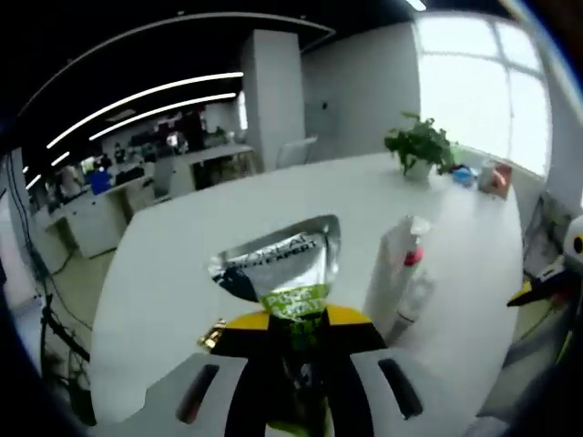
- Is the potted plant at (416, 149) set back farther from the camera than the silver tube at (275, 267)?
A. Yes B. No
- A.
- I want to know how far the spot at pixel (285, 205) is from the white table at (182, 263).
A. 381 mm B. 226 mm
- A.
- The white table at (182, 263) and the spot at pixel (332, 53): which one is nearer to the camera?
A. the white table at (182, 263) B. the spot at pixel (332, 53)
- A.
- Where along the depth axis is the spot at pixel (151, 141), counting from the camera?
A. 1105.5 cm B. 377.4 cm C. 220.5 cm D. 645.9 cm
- B.
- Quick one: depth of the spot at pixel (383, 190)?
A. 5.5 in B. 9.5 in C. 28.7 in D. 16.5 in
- C.
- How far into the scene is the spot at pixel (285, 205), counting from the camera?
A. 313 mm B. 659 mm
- B.
